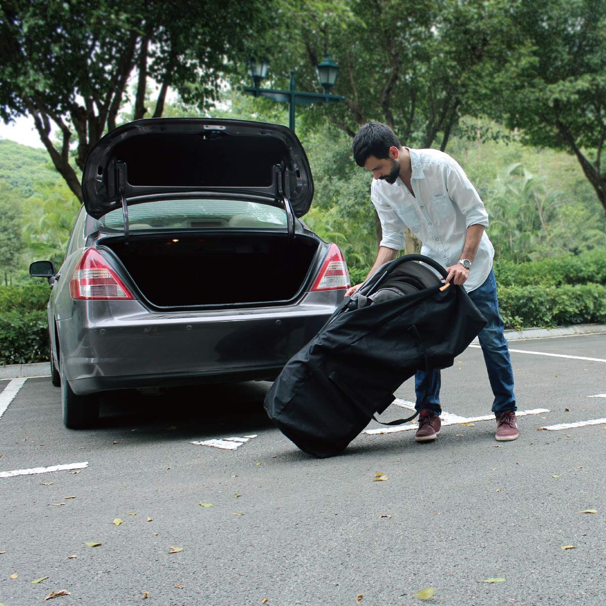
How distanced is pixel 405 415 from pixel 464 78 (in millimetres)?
13143

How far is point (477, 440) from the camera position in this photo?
3971 millimetres

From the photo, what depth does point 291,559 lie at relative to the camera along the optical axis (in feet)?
7.86

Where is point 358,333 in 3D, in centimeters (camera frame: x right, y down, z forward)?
(28, 15, 354)

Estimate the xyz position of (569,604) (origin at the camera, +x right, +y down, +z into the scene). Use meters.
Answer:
(0.78, 0.88, 2.02)

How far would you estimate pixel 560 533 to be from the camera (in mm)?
2531

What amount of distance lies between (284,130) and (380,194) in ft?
3.03

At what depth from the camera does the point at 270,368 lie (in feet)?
13.8

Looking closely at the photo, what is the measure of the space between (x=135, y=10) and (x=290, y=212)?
723 centimetres

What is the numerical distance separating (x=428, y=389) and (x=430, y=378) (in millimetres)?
274

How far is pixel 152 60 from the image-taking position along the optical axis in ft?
41.4

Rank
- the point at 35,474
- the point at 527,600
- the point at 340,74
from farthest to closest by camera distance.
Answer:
the point at 340,74, the point at 35,474, the point at 527,600

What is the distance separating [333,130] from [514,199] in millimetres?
10718

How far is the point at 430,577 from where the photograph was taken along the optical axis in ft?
7.29

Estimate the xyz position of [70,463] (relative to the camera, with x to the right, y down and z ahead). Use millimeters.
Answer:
(-1275, 882, 3803)

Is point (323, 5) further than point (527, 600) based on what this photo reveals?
Yes

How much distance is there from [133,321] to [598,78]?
49.7ft

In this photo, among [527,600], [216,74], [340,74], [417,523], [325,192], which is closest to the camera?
[527,600]

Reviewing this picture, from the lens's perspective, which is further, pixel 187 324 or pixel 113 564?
pixel 187 324

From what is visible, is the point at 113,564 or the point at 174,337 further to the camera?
the point at 174,337

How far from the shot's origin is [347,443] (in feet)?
12.1

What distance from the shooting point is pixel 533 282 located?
11422 mm

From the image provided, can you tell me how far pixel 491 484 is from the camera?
123 inches
